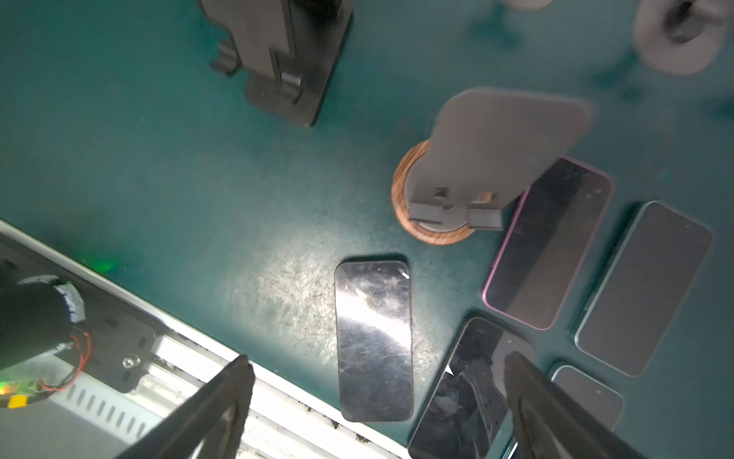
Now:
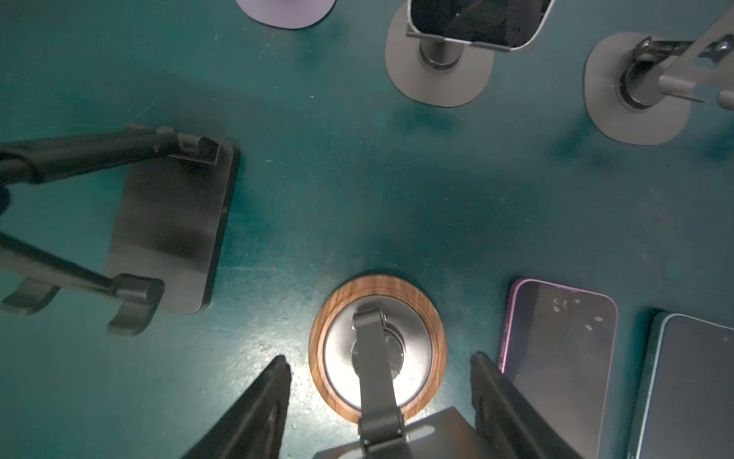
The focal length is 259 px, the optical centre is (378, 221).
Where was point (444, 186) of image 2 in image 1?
[506, 72]
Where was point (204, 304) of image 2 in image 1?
[314, 121]
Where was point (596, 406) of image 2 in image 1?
[578, 254]
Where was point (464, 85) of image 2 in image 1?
out of view
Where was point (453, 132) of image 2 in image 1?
[523, 30]
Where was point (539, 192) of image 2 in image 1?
[578, 92]
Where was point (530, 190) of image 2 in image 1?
[571, 89]
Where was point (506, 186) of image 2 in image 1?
[553, 82]
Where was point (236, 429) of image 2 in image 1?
on the gripper
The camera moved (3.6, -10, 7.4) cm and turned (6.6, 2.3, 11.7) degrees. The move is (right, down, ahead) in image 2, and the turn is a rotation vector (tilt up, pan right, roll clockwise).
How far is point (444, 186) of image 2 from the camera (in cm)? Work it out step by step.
Same point in image 1: (506, 72)
Lens distortion: small, but non-square pixels can throw off triangulation
Estimated depth ≈ 19.0 cm
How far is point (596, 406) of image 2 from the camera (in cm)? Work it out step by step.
Same point in image 1: (578, 254)
Lens distortion: small, but non-square pixels can throw off triangulation
Estimated depth ≈ 17.9 cm
